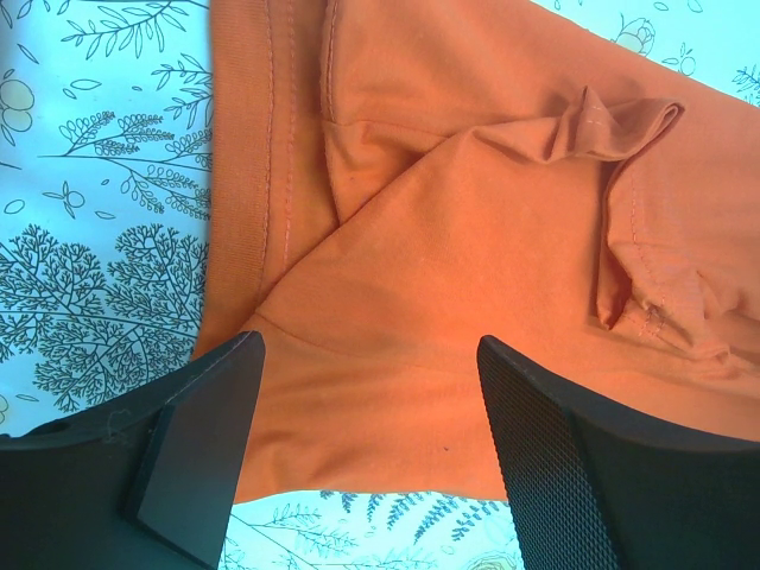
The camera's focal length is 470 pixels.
Measured along the approach axis, the fingertips are short of the orange cloth near x=447, y=172 by 6.0 centimetres.
Aligning the TCP with the orange cloth near x=447, y=172 requires a shift to the right.
